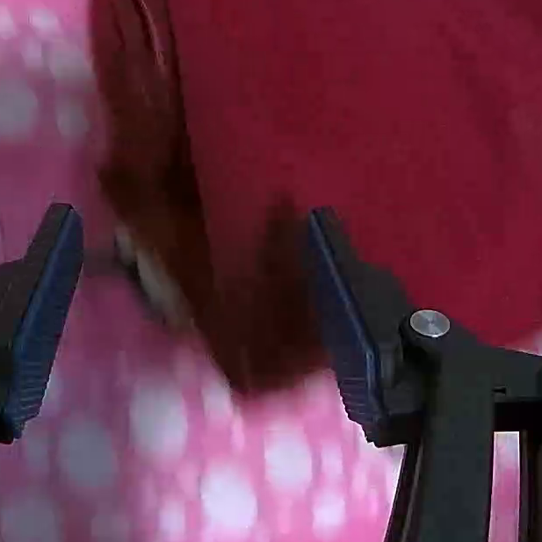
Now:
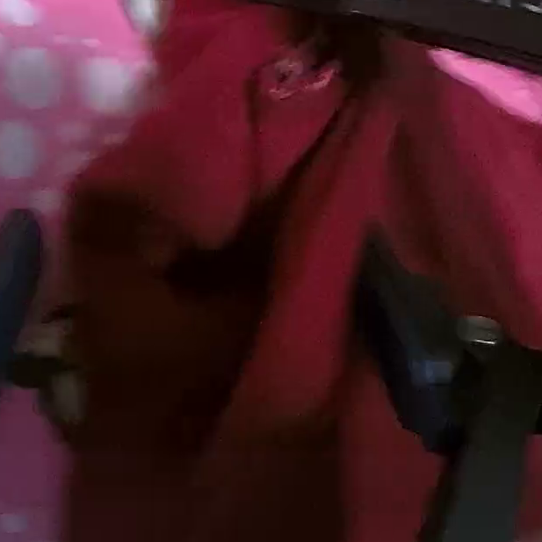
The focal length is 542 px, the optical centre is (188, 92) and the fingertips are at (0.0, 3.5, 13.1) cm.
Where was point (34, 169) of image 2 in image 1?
[89, 131]
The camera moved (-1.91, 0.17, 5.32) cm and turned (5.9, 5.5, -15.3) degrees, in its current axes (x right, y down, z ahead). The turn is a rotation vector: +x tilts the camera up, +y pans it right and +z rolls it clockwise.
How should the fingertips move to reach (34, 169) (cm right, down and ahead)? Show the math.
Same point in image 1: (89, 131)
Lens distortion: too large to triangulate
Estimated depth ≈ 12.8 cm
Right of the camera ≈ -3.8 cm
Down from the camera ≈ 1.9 cm
Offset = (right, down, depth) − fingertips = (-3.8, 1.9, 12.8) − (0.0, 3.5, 13.1) = (-3.8, -1.6, -0.3) cm
Would the fingertips close on that exact spot? maybe
